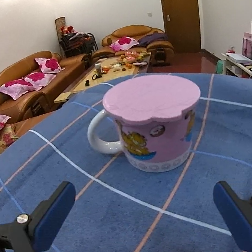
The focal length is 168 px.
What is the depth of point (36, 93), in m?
1.586
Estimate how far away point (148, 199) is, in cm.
16.1
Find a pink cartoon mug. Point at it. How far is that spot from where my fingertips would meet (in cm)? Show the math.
Where the fingertips would meet: at (143, 178), depth ≈ 13.1 cm
Pink cartoon mug: at (156, 139), depth ≈ 15.5 cm
Ahead = object depth − fingertip depth = 15.5 − 13.1 = 2.4 cm
Right of the fingertips ≈ 1.3 cm
Down from the fingertips ≈ -3.0 cm
Distance = √(ahead² + right² + down²) = √(2.4² + 1.3² + (-3.0)²) = 4.1 cm
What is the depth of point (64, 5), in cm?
292.8
